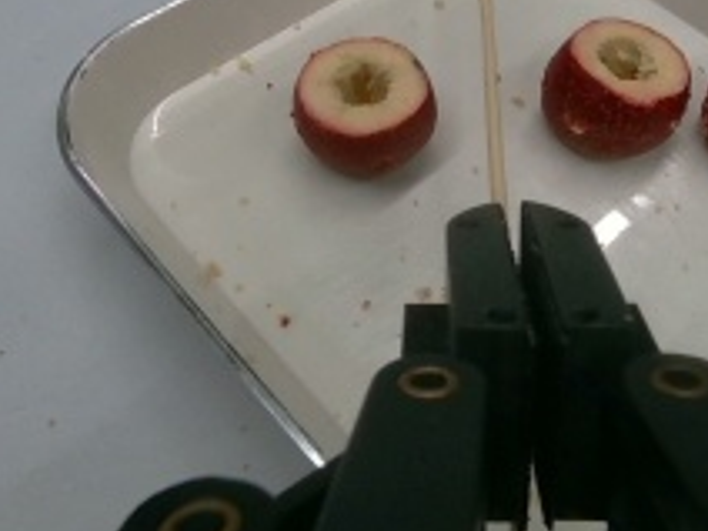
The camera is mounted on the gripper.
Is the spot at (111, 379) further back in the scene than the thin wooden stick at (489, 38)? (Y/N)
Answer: N.
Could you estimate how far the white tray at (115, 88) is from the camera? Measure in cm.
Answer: 16.0 cm.
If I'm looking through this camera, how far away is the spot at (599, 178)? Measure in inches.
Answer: 6.1 in.
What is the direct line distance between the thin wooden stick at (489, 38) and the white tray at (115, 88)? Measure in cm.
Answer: 8.6 cm.
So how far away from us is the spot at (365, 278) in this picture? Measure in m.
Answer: 0.145 m.
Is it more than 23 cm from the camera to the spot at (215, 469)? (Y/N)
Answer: N.
